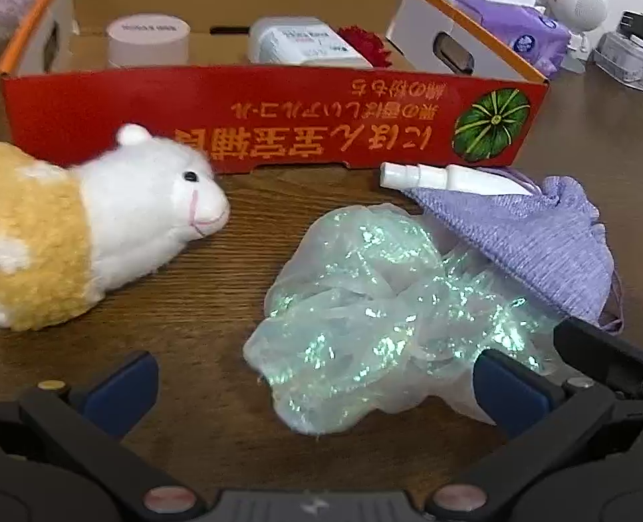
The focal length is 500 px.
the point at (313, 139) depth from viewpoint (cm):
27.2
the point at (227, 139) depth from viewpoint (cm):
25.4
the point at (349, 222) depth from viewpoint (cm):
18.6
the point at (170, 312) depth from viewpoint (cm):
20.4
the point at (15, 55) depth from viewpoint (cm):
20.1
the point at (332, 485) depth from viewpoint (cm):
16.4
